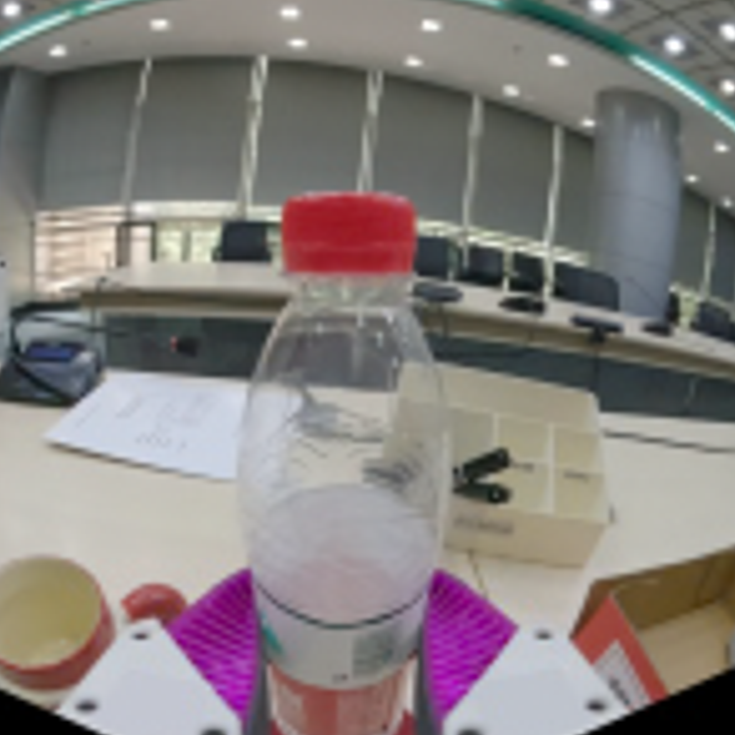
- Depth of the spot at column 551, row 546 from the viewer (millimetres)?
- 340 millimetres, roughly.
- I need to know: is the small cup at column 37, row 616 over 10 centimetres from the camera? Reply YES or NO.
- YES.
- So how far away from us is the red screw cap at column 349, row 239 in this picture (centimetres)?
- I'd estimate 8.5 centimetres.
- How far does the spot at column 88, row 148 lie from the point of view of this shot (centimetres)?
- Around 361.0 centimetres.
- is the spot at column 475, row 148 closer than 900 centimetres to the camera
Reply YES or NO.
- YES.
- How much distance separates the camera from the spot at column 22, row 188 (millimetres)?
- 3206 millimetres, roughly.
